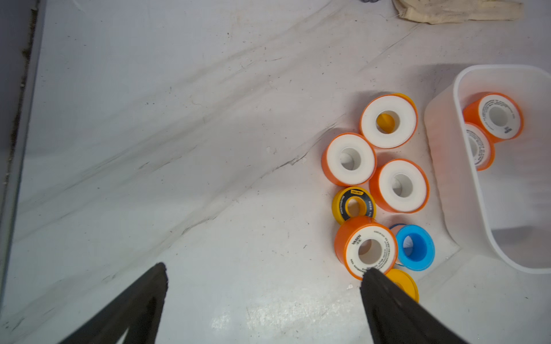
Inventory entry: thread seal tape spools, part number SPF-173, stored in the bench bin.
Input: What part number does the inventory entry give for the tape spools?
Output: SPF-173
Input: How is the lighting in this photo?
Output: The lighting is fairly dim and soft, but the objects can still be seen clearly.
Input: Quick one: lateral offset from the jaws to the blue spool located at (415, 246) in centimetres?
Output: The arm's lateral step to align the jaws with the blue spool located at (415, 246) is 20.0 cm to the right.
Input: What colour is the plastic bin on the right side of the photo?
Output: The bin is a translucent white.
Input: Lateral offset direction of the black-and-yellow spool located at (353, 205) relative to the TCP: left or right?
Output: In the photo, the black-and-yellow spool located at (353, 205) is found to the right of the gripper.
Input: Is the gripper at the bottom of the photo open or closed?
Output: The gripper is open, with its two fingers spread well apart.
